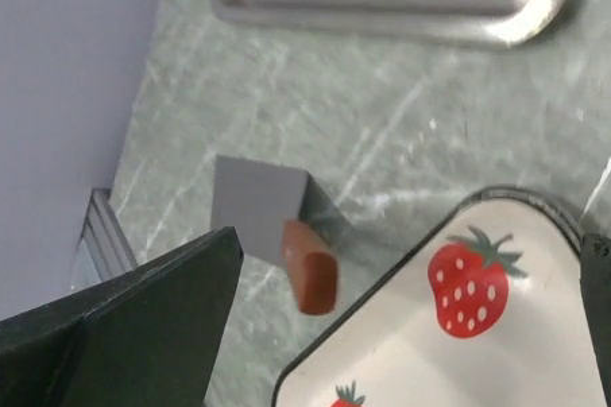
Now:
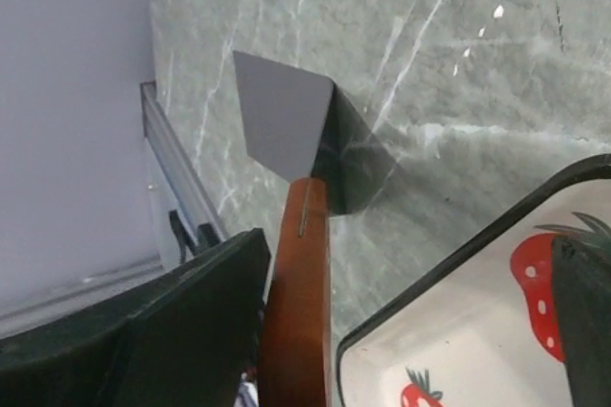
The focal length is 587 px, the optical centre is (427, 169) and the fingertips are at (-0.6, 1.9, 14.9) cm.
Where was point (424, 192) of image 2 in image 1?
[369, 241]
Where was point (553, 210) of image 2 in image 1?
[458, 226]
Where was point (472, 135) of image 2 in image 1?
[408, 198]
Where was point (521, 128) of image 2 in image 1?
[440, 190]
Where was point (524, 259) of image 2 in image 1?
[436, 266]
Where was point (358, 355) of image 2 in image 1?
[292, 387]
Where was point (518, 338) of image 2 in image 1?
[432, 332]
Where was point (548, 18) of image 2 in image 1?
[460, 127]
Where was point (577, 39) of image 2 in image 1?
[475, 138]
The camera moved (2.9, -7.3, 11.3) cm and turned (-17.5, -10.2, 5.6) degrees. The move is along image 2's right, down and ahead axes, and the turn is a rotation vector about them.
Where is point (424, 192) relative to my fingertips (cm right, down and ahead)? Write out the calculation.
Match in image 1: (369, 241)
Lens distortion: small
Corrected for the turn = (369, 241) rotated by (17.5, 10.2, -5.6) degrees = (473, 60)
Parallax in y = 60 - 192 = -132 px
Pixels from centre = 60 - 169 = -109 px
Depth = (focal length × move down - pixels from centre × move ahead) / parallax = (587 × (-7.3) - (-109) × 11.3) / (-132) = (-4285.1 - (-1231.7)) / (-132) = -3053.4 / (-132) = 23.1 cm
Right of the camera = (x - centre x) × depth / focal length = (424 - 427) × 23.1 / 587 = -0.1 cm
Down from the camera = (y - centre y) × depth / focal length = (192 - 169) × 23.1 / 587 = 0.9 cm
Offset = (right, down, depth) - fingertips = (-0.1, 0.9, 23.1) - (-0.6, 1.9, 14.9) = (0.5, -1.0, 8.2) cm
Would closing now pinch that exact spot? no
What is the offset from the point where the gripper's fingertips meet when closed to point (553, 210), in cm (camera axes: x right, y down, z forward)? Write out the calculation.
Match in image 1: (458, 226)
Lens distortion: small
Corrected for the turn = (458, 226) rotated by (17.5, 10.2, -5.6) degrees = (564, 35)
Parallax in y = 35 - 210 = -175 px
Pixels from centre = 35 - 169 = -134 px
Depth = (focal length × move down - pixels from centre × move ahead) / parallax = (587 × (-7.3) - (-134) × 11.3) / (-175) = (-4285.1 - (-1514.2)) / (-175) = -2770.9 / (-175) = 15.8 cm
Right of the camera = (x - centre x) × depth / focal length = (553 - 427) × 15.8 / 587 = 3.4 cm
Down from the camera = (y - centre y) × depth / focal length = (210 - 169) × 15.8 / 587 = 1.1 cm
Offset = (right, down, depth) - fingertips = (3.4, 1.1, 15.8) - (-0.6, 1.9, 14.9) = (4.0, -0.8, 0.9) cm
Would closing now pinch that exact spot? maybe
